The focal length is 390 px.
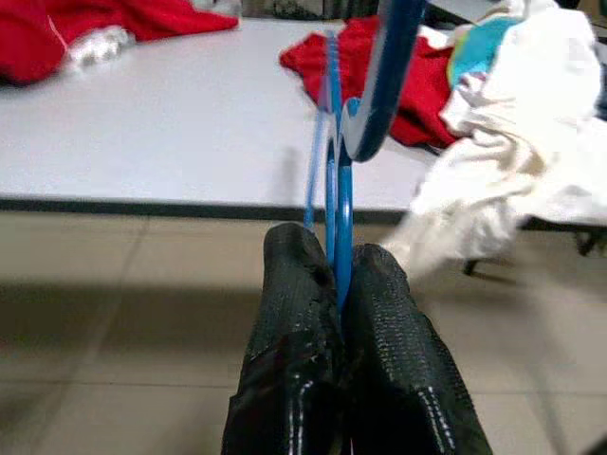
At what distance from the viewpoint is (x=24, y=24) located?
1.391 ft

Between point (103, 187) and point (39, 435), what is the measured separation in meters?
0.852

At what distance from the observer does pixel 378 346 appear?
0.061 metres

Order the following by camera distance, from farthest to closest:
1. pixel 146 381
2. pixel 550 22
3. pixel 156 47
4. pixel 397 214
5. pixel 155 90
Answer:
1. pixel 146 381
2. pixel 156 47
3. pixel 155 90
4. pixel 550 22
5. pixel 397 214

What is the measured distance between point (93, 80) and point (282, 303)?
1.648 ft

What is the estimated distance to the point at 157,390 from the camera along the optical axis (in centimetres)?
91.1

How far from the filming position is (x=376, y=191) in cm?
28.8

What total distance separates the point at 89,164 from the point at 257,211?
0.146 meters

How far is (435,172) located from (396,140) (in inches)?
3.29

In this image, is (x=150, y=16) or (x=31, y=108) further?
(x=150, y=16)

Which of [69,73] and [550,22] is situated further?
[69,73]

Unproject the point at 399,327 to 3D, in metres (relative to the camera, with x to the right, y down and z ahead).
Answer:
(0.016, 0.017, 0.062)

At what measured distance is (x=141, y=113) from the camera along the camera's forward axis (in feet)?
1.273

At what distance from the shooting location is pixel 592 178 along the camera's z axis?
0.866ft

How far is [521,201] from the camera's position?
25.2 centimetres

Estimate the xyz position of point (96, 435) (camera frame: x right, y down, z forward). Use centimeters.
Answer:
(-44.8, 46.3, 83.4)

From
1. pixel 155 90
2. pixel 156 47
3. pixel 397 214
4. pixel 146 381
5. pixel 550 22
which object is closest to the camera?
pixel 397 214

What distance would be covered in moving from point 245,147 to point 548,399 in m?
1.010

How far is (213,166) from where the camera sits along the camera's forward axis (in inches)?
12.13

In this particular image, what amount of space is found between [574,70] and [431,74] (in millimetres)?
126

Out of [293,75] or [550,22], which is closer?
[550,22]

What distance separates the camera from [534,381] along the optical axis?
965mm

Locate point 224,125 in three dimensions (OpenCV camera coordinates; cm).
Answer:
(-7.5, -9.5, 37.1)
